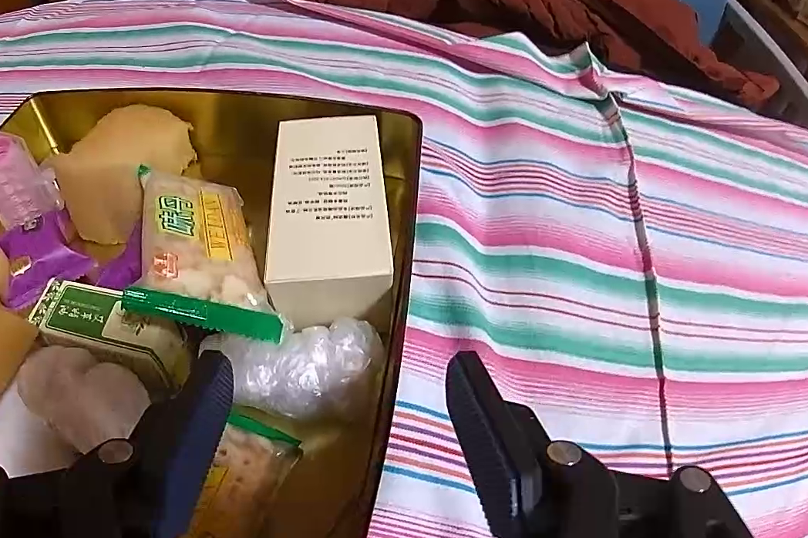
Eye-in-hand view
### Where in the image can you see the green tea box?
(102, 318)

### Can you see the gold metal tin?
Yep

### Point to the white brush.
Can't see any white brush

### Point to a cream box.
(329, 210)

